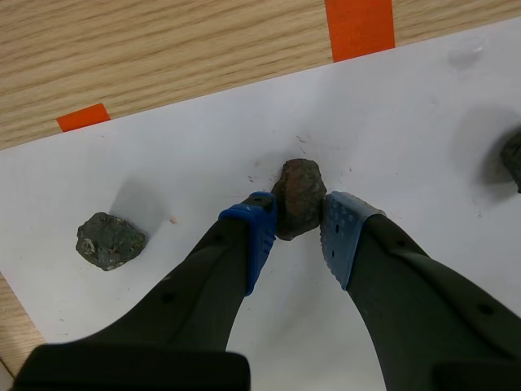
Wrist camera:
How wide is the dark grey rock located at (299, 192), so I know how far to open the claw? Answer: 1.9 centimetres
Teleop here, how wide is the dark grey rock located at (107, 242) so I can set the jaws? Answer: 2.3 centimetres
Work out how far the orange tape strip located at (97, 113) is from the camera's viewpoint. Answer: 11.7 centimetres
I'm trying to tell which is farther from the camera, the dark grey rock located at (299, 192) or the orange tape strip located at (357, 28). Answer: the dark grey rock
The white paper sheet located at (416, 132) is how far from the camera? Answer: 11.5 centimetres
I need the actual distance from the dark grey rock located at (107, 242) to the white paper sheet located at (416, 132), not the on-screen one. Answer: 12.0 centimetres
